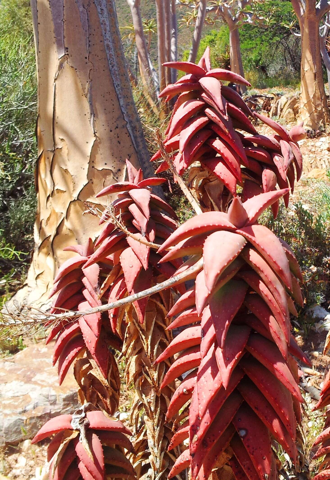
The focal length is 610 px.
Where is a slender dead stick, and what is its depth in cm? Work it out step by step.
Pixel: (176, 174)
Edges: (155, 130), (199, 213)
Size in the image = √((199 − 155)² + (213 − 130)²) = 94 px
Physical size ≈ 19.7 cm
Depth = focal length × physical size ÷ size in the image = 610 × 19.7 ÷ 94 = 127.8 cm
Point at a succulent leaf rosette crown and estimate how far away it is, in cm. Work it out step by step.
Pixel: (223, 139)
Edges: (165, 64), (286, 205)
Size in the image = √((286 − 165)² + (205 − 64)²) = 186 px
Physical size ≈ 42.7 cm
Depth = focal length × physical size ÷ size in the image = 610 × 42.7 ÷ 186 = 140.0 cm
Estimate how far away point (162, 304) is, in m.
1.380
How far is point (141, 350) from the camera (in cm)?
138.7
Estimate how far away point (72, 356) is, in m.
1.356
